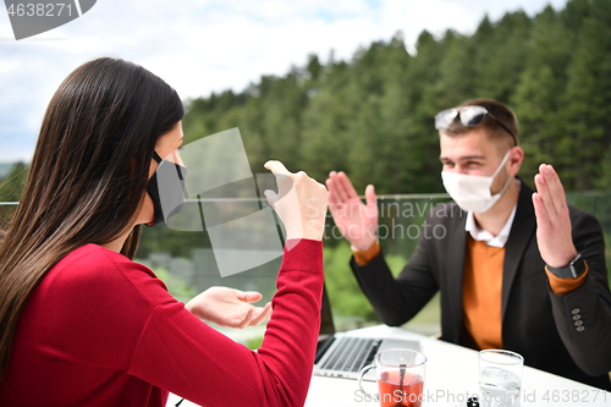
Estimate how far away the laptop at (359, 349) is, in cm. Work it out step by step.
Edge pixels: (317, 346), (420, 346)
Actual size ≈ 30.8 cm
Size in the image = 420 − 317 = 103 px
Focal length ≈ 430 px
Depth = focal length × actual size ÷ size in the image = 430 × 30.8 ÷ 103 = 128.6 cm
